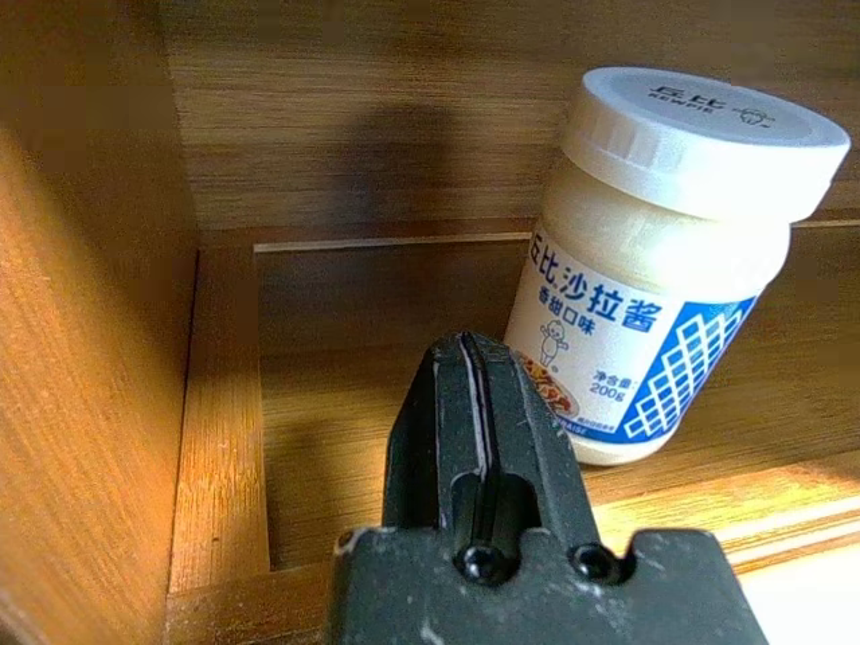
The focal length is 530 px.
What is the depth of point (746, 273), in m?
0.121
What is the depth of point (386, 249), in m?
0.264
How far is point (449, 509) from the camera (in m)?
0.066
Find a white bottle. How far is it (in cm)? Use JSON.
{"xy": [681, 182], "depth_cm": 10.8}
